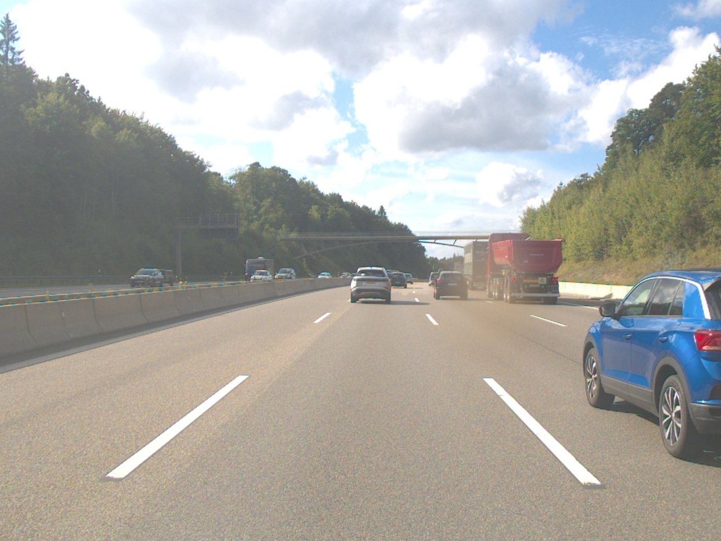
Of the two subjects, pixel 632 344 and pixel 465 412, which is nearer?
pixel 632 344

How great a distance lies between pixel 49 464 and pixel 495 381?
256 inches

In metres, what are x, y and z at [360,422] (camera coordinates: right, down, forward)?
(0.00, 1.49, 8.53)

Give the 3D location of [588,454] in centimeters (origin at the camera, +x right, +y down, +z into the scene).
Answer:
(193, 148, 696)

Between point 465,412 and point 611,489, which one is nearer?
point 611,489

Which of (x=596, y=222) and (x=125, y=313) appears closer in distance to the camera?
(x=125, y=313)

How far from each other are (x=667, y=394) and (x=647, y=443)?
59 cm

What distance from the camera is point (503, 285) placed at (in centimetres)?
4367

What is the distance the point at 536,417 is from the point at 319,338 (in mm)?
10422

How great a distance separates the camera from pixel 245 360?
46.3ft

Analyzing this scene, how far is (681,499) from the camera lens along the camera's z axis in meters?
5.60

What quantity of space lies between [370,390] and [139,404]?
2.90 m

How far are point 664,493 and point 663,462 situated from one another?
1.06 m

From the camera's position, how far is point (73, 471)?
6.38 metres

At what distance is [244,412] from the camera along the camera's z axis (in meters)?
9.06

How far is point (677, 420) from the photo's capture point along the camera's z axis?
6.97 metres

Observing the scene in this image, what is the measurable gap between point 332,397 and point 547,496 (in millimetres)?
4675

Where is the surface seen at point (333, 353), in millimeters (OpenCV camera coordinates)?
(-495, 1456, 15302)

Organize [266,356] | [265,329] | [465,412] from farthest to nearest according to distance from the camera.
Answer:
[265,329] > [266,356] > [465,412]

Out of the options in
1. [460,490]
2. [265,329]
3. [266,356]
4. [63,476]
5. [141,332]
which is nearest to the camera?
[460,490]

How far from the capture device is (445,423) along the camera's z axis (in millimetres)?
8319

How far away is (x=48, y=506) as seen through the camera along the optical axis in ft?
17.8

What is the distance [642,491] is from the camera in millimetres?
5772
